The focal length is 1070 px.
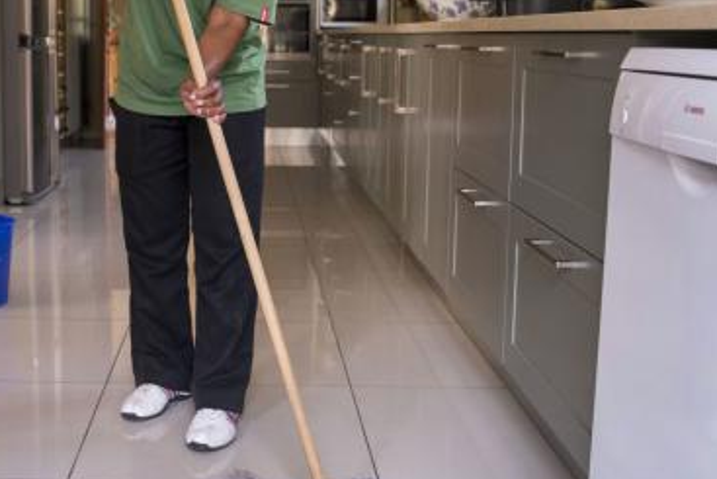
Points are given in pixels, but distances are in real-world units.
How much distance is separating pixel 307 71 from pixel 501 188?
554 centimetres

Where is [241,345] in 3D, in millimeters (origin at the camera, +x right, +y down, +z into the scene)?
(-246, 220, 2255)

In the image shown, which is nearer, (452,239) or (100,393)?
(100,393)

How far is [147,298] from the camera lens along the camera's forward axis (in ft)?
7.60

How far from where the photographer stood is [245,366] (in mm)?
2255

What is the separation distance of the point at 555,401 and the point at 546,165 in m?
0.44

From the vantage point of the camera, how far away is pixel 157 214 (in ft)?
7.34

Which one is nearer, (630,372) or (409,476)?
(630,372)

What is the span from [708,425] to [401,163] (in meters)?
2.75

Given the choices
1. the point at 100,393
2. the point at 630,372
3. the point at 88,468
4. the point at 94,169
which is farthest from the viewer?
the point at 94,169

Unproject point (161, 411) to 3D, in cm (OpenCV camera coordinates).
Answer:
(-42, 37, 231)

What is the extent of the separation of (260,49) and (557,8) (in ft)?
3.61

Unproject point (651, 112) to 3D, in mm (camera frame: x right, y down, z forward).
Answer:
(347, -154, 1342)

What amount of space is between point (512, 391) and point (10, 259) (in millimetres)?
1757

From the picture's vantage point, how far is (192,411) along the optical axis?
2338 mm

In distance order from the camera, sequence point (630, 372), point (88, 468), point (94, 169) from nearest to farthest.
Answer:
point (630, 372), point (88, 468), point (94, 169)

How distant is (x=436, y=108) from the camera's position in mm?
3222

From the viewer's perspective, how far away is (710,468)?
1.21 m

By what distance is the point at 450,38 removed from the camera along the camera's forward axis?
3.00 m

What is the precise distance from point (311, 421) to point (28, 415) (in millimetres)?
607

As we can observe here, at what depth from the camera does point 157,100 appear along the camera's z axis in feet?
7.05

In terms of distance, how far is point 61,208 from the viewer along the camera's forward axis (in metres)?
4.84

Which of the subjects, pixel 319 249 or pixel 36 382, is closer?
pixel 36 382
